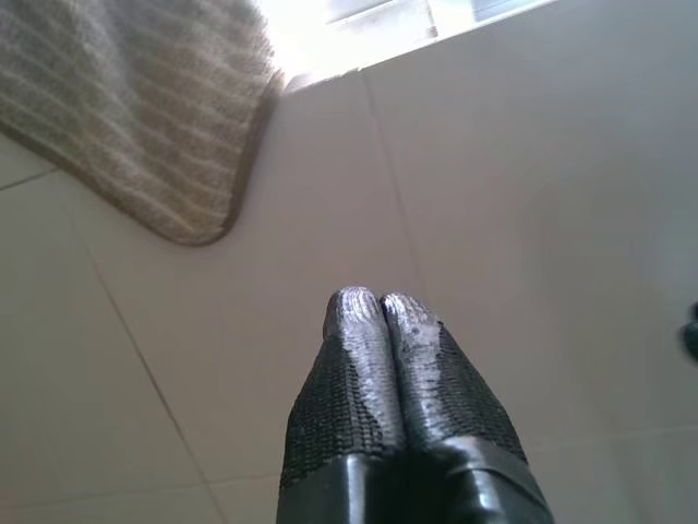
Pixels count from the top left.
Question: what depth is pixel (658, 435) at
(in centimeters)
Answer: ~29.3 cm

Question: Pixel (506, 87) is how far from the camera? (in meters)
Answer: ~0.230 m

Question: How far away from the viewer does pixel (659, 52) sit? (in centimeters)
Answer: ~21.3 cm

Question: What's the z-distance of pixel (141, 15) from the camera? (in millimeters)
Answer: ~254 mm

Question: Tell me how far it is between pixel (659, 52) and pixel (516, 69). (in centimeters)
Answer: ~6.6 cm

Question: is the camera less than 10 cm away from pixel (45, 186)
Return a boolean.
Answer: false

